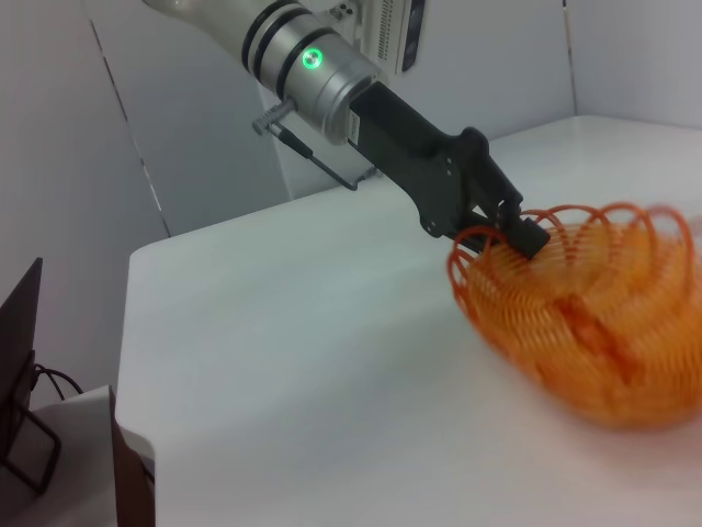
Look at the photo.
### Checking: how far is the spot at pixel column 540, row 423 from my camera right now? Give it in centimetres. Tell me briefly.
It's roughly 31.6 cm from the lens.

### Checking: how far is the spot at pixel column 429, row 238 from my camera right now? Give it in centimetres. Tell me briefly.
It's roughly 57.9 cm from the lens.

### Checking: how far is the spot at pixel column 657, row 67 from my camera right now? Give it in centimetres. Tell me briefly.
It's roughly 72.7 cm from the lens.

